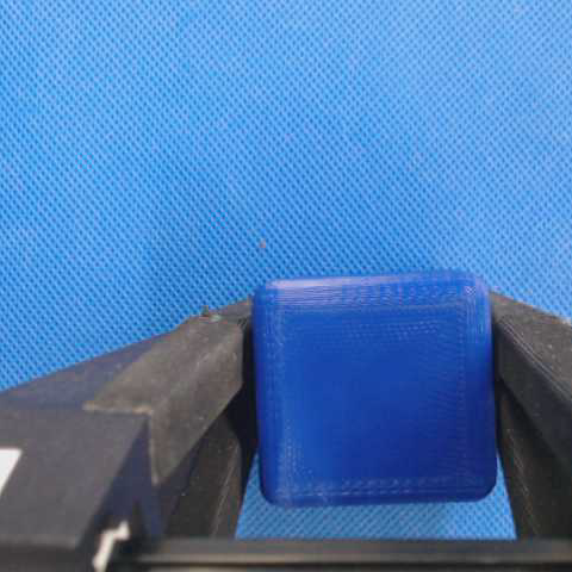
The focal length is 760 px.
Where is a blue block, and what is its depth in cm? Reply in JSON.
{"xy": [375, 386], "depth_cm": 13.2}
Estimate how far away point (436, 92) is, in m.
0.171
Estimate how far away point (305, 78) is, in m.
0.171
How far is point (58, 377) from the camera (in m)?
0.105
